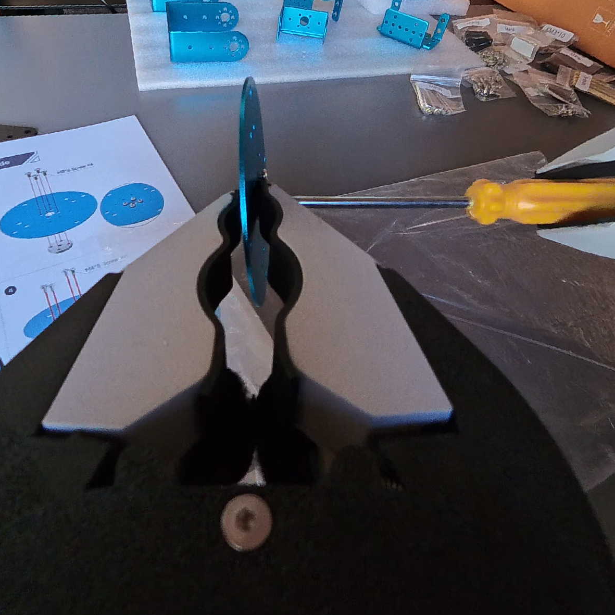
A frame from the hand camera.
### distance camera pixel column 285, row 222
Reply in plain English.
Pixel column 285, row 222 appears at a camera distance of 11.0 cm.

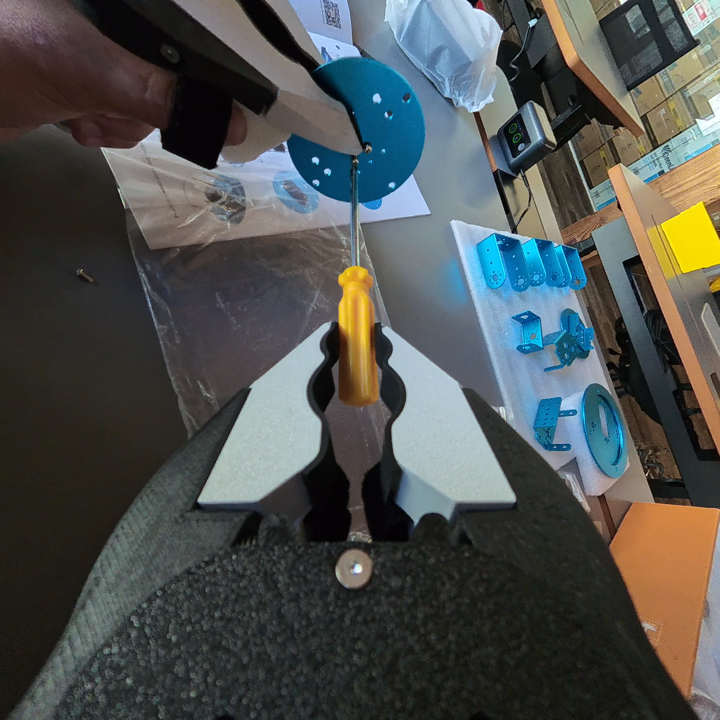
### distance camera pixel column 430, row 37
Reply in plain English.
Pixel column 430, row 37 appears at a camera distance of 38.7 cm.

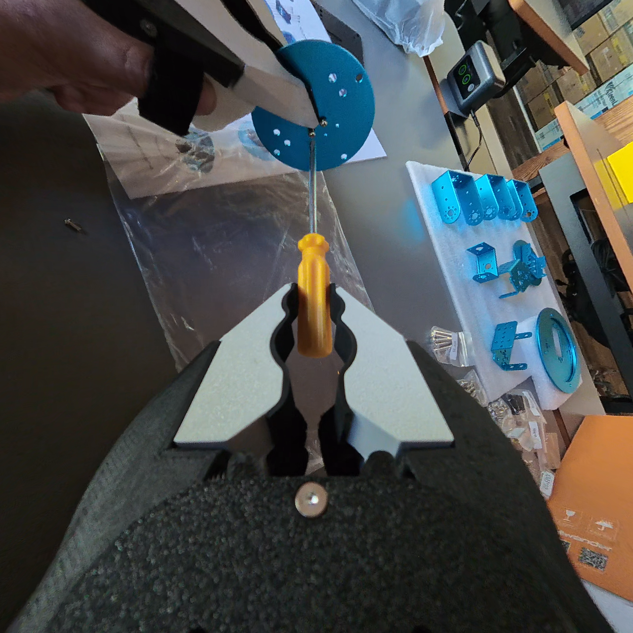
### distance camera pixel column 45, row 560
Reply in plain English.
Pixel column 45, row 560 appears at a camera distance of 12.2 cm.

